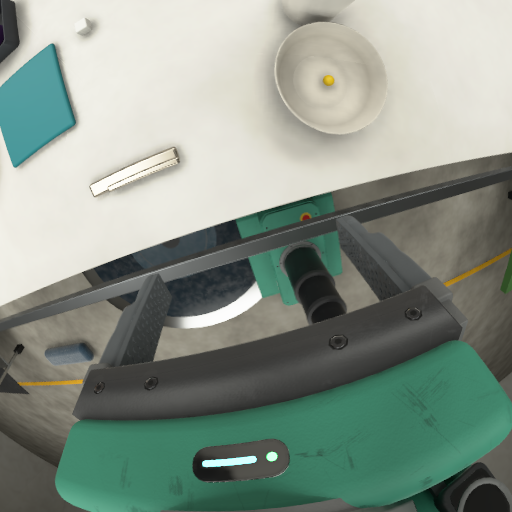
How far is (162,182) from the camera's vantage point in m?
0.413

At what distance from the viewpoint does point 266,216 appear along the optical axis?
1040 mm

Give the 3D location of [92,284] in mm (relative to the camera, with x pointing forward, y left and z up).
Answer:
(1371, 1013, -177)

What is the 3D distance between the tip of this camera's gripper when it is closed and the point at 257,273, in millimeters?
1145

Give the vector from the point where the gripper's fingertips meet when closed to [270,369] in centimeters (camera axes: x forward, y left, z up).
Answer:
(-9.7, -0.8, -2.4)

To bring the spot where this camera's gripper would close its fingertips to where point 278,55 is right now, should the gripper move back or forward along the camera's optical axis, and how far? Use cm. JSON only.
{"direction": "forward", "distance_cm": 12.3}

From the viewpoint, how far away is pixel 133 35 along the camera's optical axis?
27.9 centimetres

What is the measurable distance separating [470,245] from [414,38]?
6.238 feet

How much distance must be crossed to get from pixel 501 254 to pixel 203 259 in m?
2.689

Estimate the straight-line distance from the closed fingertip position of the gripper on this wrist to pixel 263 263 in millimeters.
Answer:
1119

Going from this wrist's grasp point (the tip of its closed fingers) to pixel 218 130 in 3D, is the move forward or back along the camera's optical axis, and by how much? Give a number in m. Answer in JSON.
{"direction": "forward", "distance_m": 0.230}

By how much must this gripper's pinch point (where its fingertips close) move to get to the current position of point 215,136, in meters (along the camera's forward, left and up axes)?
(0.234, 0.062, 0.198)

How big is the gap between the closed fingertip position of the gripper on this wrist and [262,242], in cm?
31.0

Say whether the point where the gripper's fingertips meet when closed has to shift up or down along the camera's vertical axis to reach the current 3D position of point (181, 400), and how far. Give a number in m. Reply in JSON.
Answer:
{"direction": "down", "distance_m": 0.032}

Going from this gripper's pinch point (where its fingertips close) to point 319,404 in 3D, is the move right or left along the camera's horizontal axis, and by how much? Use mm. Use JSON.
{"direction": "right", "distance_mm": 17}

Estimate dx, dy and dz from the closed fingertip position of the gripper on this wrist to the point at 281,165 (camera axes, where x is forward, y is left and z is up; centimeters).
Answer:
(26.9, -4.8, 15.8)

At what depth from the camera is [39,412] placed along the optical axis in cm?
224.2

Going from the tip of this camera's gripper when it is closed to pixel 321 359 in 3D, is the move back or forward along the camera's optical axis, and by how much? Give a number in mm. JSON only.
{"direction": "back", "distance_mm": 99}

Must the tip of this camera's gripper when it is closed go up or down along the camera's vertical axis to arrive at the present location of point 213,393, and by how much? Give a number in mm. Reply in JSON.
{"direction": "down", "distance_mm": 30}

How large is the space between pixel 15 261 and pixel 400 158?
902 millimetres
